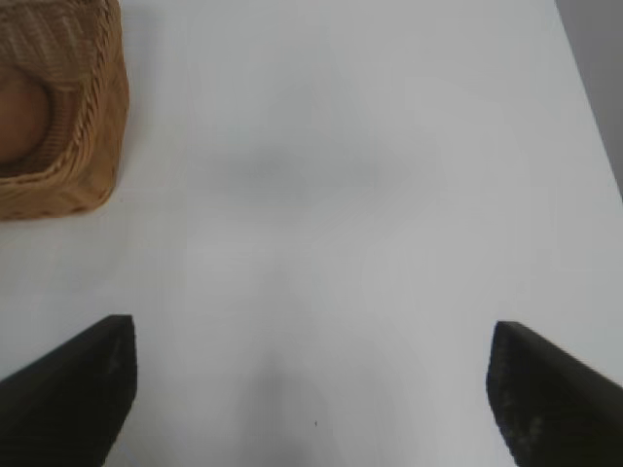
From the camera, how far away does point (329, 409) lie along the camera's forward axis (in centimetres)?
32.8

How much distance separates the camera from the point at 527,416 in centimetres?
10.5

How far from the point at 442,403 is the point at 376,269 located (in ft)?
0.332

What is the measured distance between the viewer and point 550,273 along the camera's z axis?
1.222ft

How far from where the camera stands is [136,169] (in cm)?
40.5

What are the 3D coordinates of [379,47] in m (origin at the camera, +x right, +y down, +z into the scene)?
(0.056, -0.167, 0.469)

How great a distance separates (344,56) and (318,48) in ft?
0.084

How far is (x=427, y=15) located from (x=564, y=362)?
461mm

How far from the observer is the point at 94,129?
33.2 cm

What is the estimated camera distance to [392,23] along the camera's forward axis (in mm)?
486

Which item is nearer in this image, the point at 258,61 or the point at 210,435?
the point at 210,435

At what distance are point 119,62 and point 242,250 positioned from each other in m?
0.178

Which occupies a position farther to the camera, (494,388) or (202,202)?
(202,202)

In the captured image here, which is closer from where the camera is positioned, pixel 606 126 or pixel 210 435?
pixel 210 435

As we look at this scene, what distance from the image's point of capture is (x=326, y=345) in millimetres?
346

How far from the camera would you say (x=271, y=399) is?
330 mm

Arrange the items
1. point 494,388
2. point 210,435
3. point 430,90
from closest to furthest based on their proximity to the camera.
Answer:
point 494,388 → point 210,435 → point 430,90

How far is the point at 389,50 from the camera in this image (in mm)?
467

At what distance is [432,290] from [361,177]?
0.107m

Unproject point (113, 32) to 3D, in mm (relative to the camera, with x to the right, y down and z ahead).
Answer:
(-154, -144, 373)

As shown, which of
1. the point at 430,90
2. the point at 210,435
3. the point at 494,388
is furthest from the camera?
the point at 430,90

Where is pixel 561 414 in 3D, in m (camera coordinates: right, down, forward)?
(0.044, 0.035, 0.093)

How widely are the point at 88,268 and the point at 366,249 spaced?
208 mm
